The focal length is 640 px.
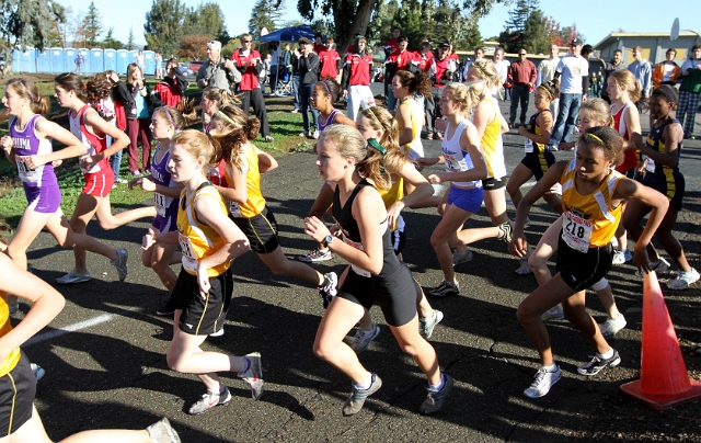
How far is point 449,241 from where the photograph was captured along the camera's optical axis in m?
6.12

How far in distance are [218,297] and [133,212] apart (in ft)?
8.57

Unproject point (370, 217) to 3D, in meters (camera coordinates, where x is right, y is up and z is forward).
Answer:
(0.11, 0.02, 3.45)

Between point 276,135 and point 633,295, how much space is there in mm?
9368

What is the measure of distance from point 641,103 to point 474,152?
119 inches

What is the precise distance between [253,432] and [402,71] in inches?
157

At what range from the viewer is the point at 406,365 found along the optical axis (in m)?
4.56

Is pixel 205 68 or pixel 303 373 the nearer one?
pixel 303 373

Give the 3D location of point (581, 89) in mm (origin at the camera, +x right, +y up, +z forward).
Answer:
(4837, 2769, 13461)

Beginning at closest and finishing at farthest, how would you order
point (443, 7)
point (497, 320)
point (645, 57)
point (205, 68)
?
point (497, 320) → point (205, 68) → point (443, 7) → point (645, 57)

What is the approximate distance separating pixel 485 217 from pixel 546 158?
1.60 m

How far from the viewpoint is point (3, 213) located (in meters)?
9.30

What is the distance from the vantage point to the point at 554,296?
3939mm

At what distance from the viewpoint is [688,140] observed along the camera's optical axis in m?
14.2

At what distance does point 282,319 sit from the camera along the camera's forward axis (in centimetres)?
537

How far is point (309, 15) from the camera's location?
22391 millimetres

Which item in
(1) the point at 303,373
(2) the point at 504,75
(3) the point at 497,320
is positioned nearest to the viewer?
(1) the point at 303,373

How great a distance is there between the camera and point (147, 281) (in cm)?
627

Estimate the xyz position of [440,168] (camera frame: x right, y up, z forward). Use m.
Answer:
(1.53, 0.90, 10.88)

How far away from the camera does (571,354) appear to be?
464 centimetres

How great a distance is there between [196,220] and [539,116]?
4.18m

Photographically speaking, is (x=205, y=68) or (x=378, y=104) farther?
(x=205, y=68)

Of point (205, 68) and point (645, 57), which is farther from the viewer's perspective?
point (645, 57)
